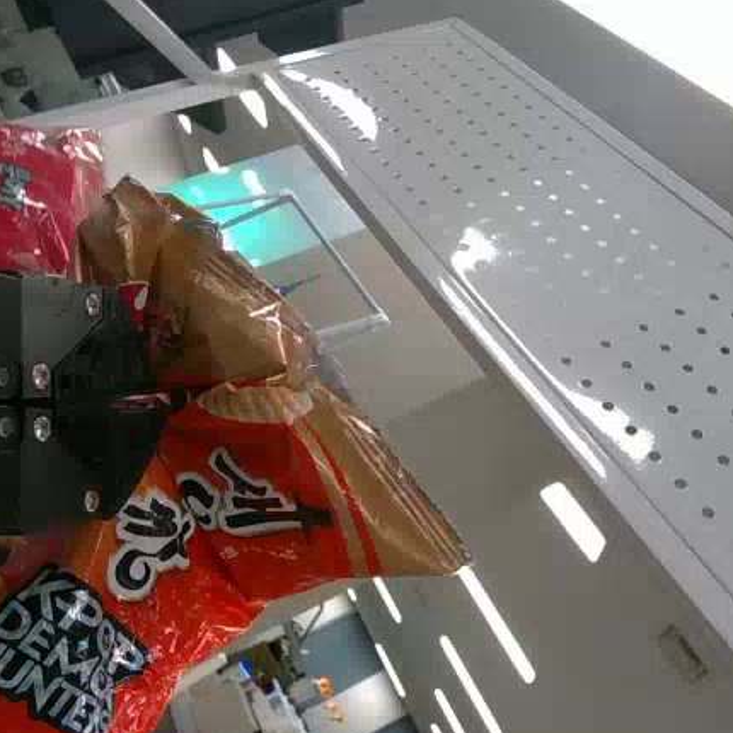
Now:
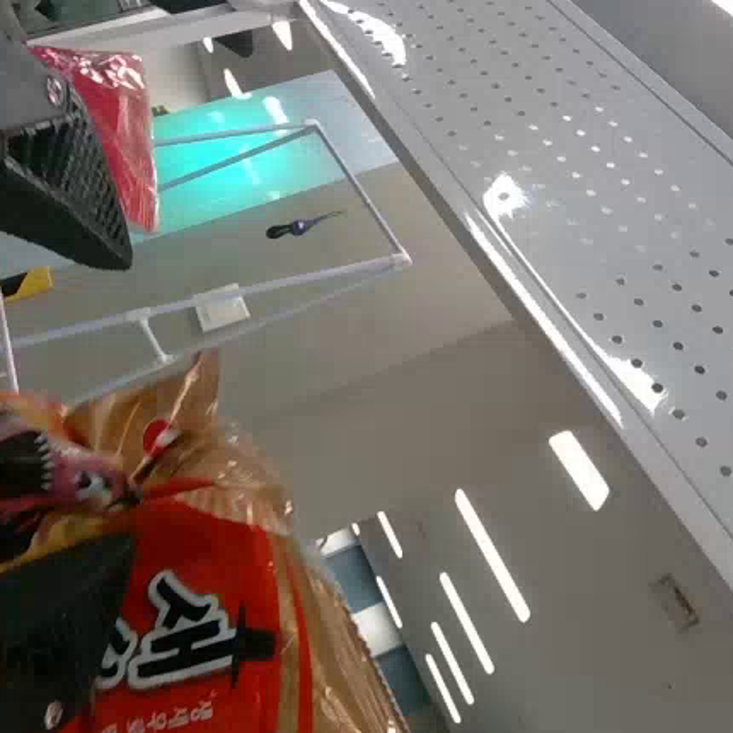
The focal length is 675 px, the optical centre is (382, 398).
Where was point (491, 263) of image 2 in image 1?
[455, 313]
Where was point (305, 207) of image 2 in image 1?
[285, 273]
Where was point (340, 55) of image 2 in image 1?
[297, 121]
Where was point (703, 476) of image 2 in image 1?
[684, 519]
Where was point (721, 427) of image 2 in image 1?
[700, 466]
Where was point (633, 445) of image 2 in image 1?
[610, 491]
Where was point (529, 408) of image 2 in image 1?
[517, 461]
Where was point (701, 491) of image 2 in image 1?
[684, 536]
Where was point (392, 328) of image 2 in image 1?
[375, 388]
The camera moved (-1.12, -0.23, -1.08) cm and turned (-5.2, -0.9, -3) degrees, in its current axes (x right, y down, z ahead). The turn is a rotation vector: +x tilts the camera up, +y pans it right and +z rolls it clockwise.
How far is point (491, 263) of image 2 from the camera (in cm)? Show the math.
Match in image 1: (455, 313)
Lens distortion: small
With the camera's turn undone = (455, 313) rotated by (5.2, 0.9, 3) degrees = (473, 254)
Parallax in x = 473 - 491 = -18 px
Pixels from centre = 473 - 382 = 91 px
Depth = (focal length * move right - pixels from centre * move ahead) / parallax = (675 * (-1.12) - 91 * (-1.08)) / (-18) = (-756 - (-98.28)) / (-18) = -657.72 / (-18) = 36.5 cm
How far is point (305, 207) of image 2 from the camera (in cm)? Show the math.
Match in image 1: (285, 273)
Lens distortion: small
With the camera's turn undone = (285, 273) rotated by (5.2, 0.9, 3) degrees = (302, 204)
Parallax in x = 302 - 305 = -3 px, too small to triangulate
Depth by eye: about 187.7 cm
